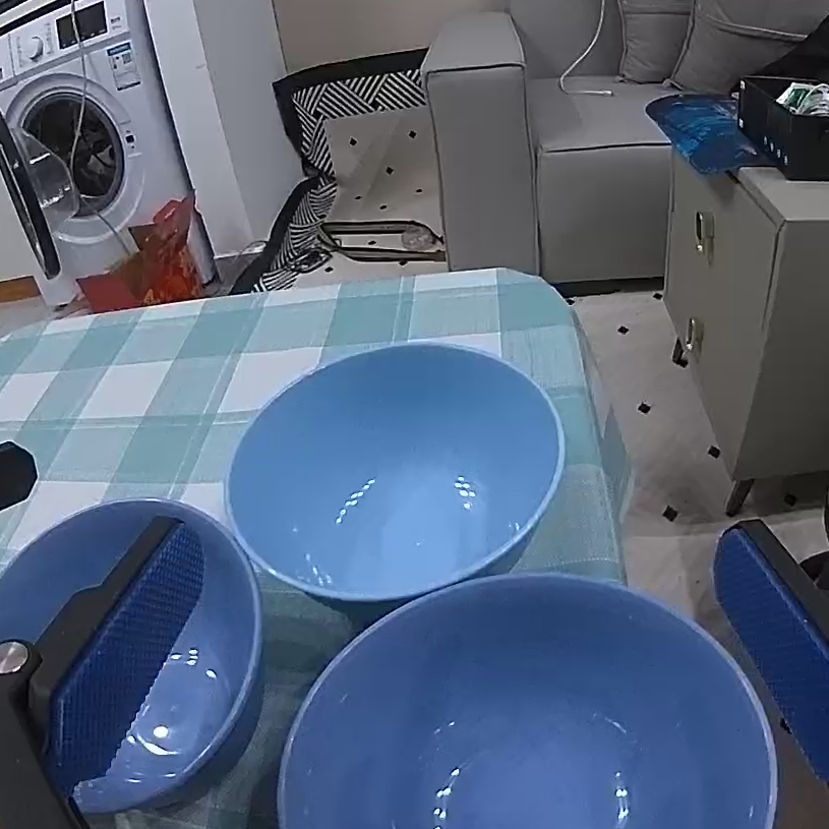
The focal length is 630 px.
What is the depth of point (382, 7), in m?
1.583
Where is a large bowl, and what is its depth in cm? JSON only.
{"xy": [399, 472], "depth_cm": 35.4}
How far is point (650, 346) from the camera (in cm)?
112.3
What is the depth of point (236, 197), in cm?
142.6
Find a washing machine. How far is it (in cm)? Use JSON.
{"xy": [76, 81], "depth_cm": 117.1}
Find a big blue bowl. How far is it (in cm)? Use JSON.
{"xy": [529, 770], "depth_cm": 22.1}
